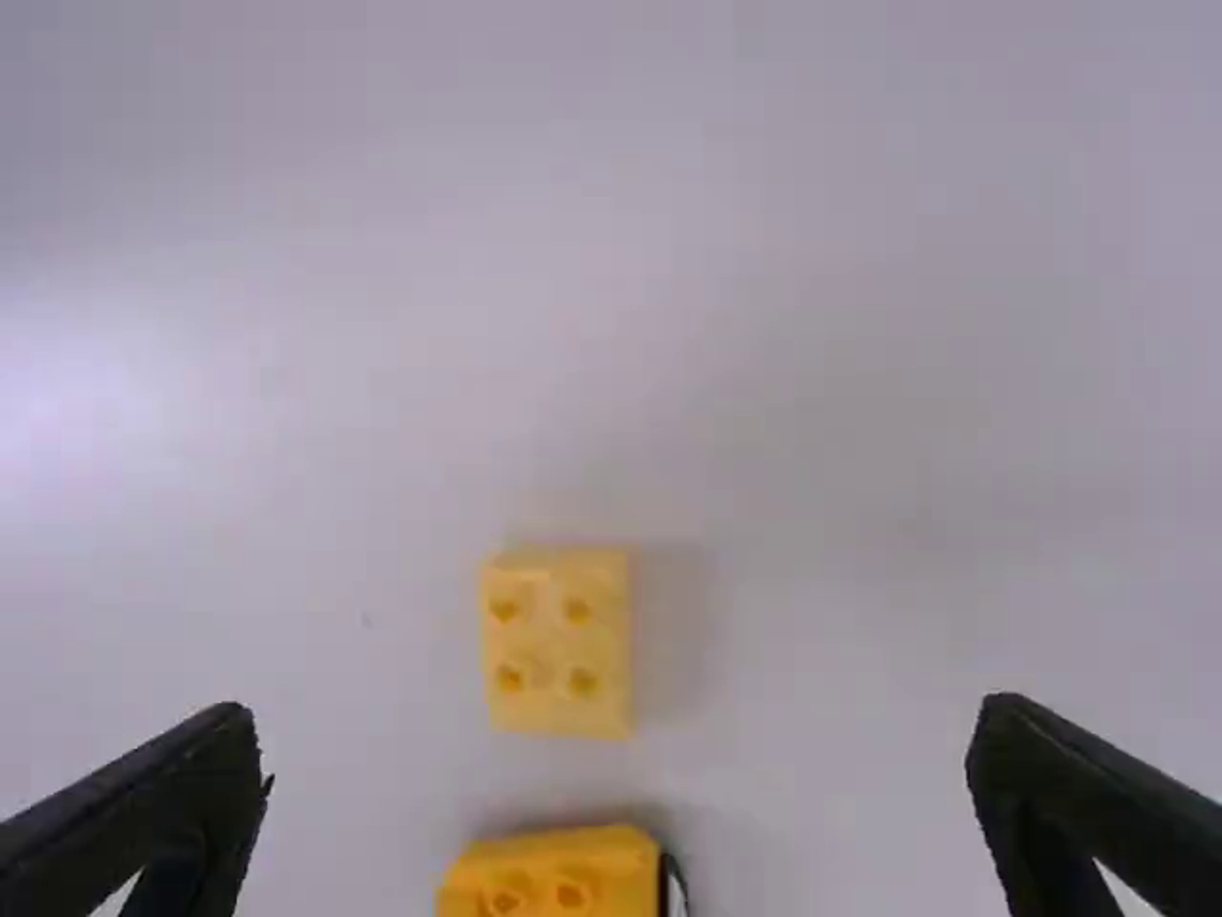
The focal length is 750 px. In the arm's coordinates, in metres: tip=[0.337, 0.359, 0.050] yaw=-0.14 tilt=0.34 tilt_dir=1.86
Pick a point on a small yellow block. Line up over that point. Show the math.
Small yellow block: pixel (556, 646)
Spot straight below the gripper: (673, 562)
Gap right in the image ≈ -0.025 m
Gap up in the image ≈ -0.016 m
Image right, in the arm's axes = (cos(yaw), sin(yaw)) = (cos(-0.14), sin(-0.14)) = (0.990, -0.140)
Image up, in the arm's axes = (-sin(yaw), cos(yaw)) = (0.140, 0.990)
Move = gap right × image right + gap up × image up = -0.025 × (0.990, -0.140) + (-0.016) × (0.140, 0.990) = (-0.027, -0.012) m
New position = tip + move = (0.337, 0.359) + (-0.027, -0.012) = (0.310, 0.347) m
Distance to move = √((-0.027)² + (-0.012)²) = 0.030 m
Lined up before the move (within 0.02 m)? 0.030 ≥ 0.02, so no
